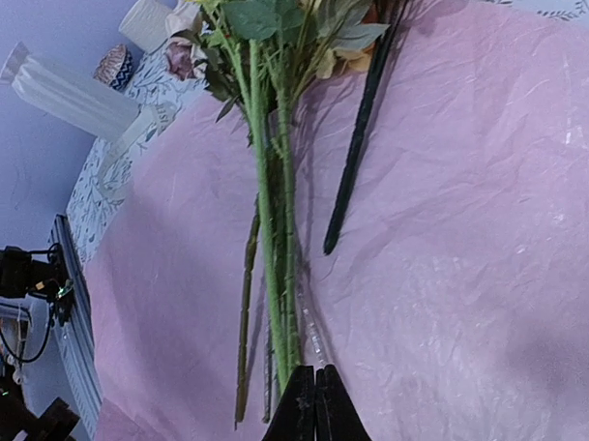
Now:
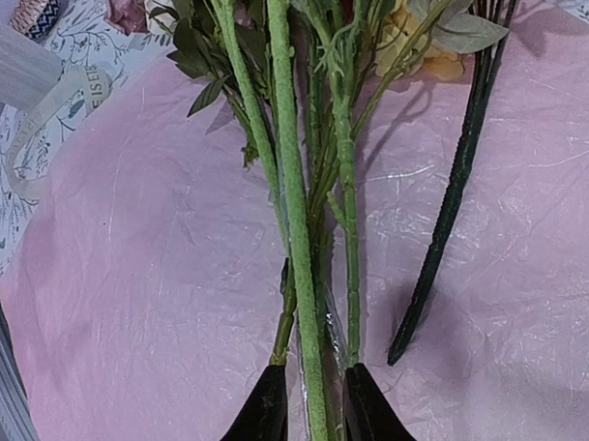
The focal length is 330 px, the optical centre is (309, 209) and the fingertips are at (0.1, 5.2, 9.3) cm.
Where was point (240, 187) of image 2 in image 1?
[246, 159]
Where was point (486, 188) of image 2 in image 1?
[385, 128]
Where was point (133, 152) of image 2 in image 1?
[187, 153]
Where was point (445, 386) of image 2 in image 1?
[360, 266]
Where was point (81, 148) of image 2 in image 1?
[154, 158]
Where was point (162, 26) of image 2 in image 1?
[202, 71]
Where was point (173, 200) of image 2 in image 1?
[209, 175]
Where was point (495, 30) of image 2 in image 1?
[380, 29]
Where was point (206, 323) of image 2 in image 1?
[221, 244]
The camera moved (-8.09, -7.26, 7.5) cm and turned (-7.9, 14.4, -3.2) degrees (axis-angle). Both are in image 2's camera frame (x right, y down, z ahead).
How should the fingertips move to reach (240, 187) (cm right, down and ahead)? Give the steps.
Match in image 1: (246, 159)
Lens distortion: small
With the camera's turn undone = (246, 159) rotated by (7.9, -14.4, 3.2) degrees = (154, 98)
Disparity in y = 98 - 187 = -89 px
Pixels from centre = 98 - 209 = -111 px
Depth = (focal length * move down - pixels from centre * move ahead) / disparity = (330 * (-7.26) - (-111) * 7.5) / (-89) = (-2395.8 - (-832.5)) / (-89) = -1563.3 / (-89) = 17.6 cm
Right of the camera = (x - centre x) * depth / focal length = (240 - 309) * 17.6 / 330 = -3.7 cm
Down from the camera = (y - centre y) * depth / focal length = (187 - 209) * 17.6 / 330 = -1.2 cm
Offset = (right, down, depth) - fingertips = (-3.7, -1.2, 17.6) - (0.1, 5.2, 9.3) = (-3.8, -6.4, 8.3) cm
Is that point where the fingertips would close? no
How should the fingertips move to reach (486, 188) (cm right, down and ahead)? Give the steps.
Match in image 1: (385, 128)
Lens distortion: too large to triangulate
Estimated depth ≈ 13.7 cm
Right of the camera ≈ 8.2 cm
Down from the camera ≈ -1.0 cm
Offset = (right, down, depth) - fingertips = (8.2, -1.0, 13.7) - (0.1, 5.2, 9.3) = (8.1, -6.2, 4.4) cm
Is that point where the fingertips would close? no
